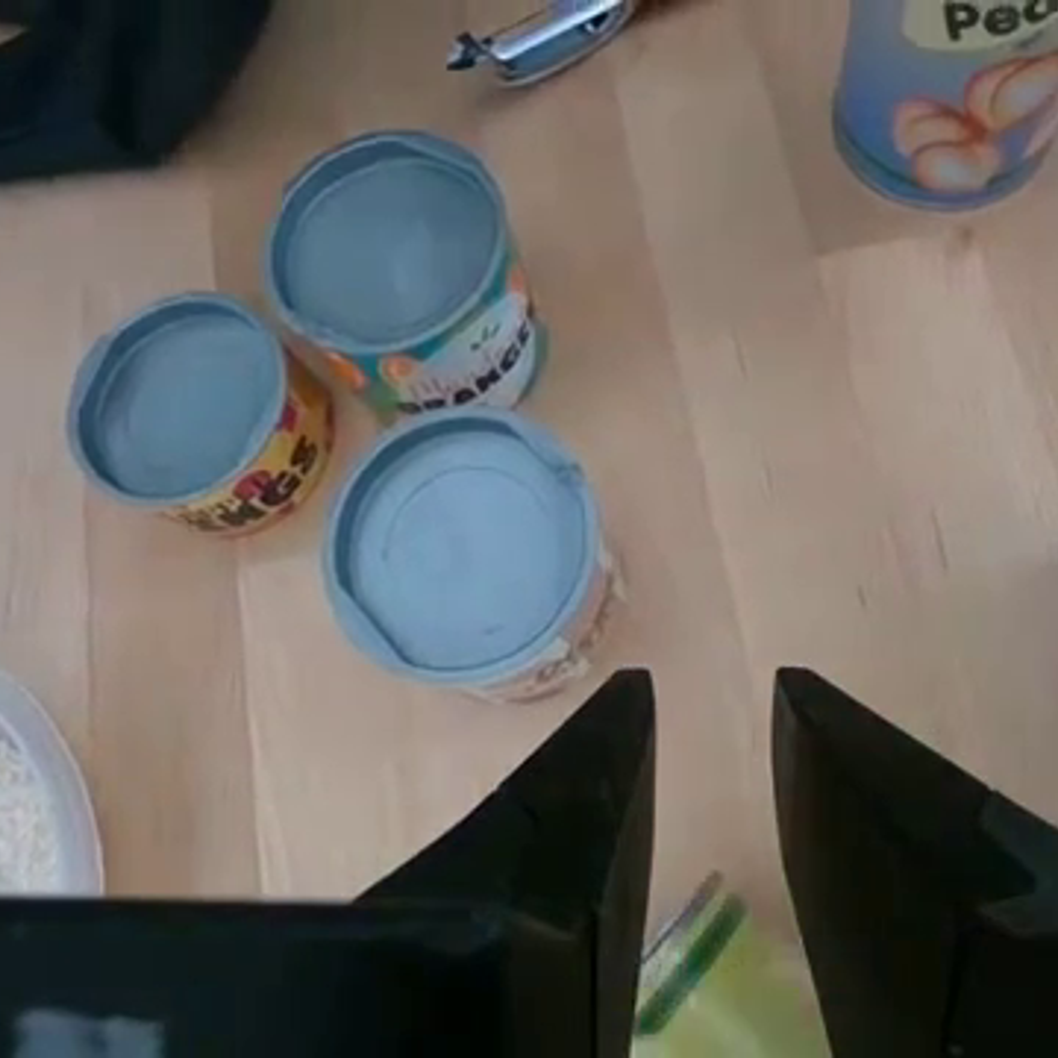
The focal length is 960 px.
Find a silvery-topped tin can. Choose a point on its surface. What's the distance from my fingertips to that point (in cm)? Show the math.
Where the fingertips would meet: pixel (707, 706), depth ≈ 11.0 cm
Silvery-topped tin can: pixel (392, 263), depth ≈ 24.5 cm
Ahead = object depth - fingertip depth = 24.5 - 11.0 = 13.5 cm
Right of the fingertips ≈ -6.9 cm
Down from the fingertips ≈ -9.0 cm
Straight-line distance = √(ahead² + right² + down²) = √(13.5² + (-6.9)² + (-9.0)²) = 17.6 cm
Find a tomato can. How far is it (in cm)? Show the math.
Position in the image: (204, 421)
Edge pixels: (110, 334), (286, 511)
Span in pixels = √((286 - 110)² + (511 - 334)²) = 250 px
True span ≈ 7.0 cm
Distance = focal length × true span / span in pixels = 960 × 7.0 / 250 = 26.9 cm
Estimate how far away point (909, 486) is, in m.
0.26
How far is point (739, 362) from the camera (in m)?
0.28
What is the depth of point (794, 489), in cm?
26.8
